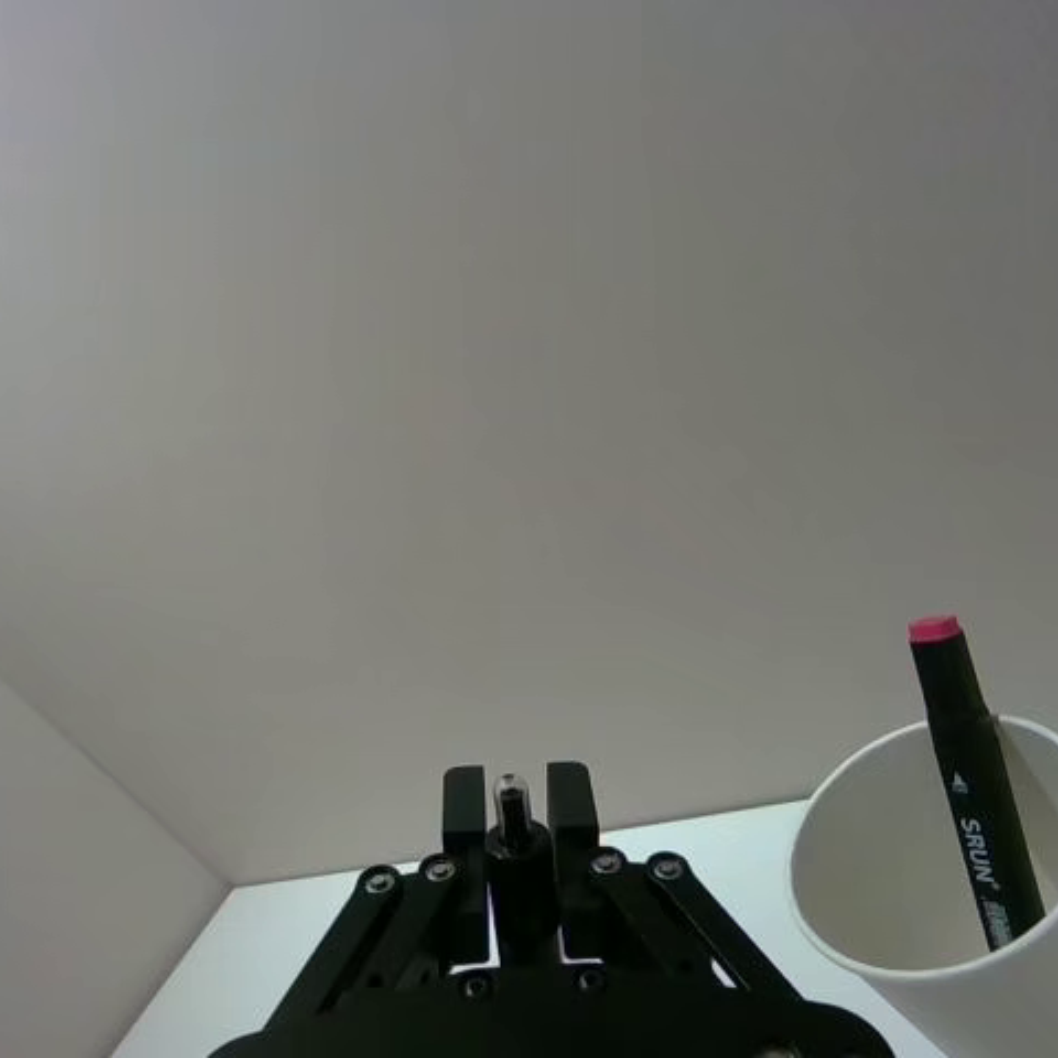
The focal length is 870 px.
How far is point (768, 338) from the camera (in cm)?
31.3
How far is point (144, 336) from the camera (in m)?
0.444
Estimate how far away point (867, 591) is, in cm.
36.5
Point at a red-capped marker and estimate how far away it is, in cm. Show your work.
Pixel: (970, 785)
Edges: (945, 788), (1007, 773)
Span in pixels = sqrt((1007 - 945)^2 + (788 - 773)^2) = 64 px
True span ≈ 1.7 cm
Distance = focal length * true span / span in pixels = 870 * 1.7 / 64 = 23.1 cm
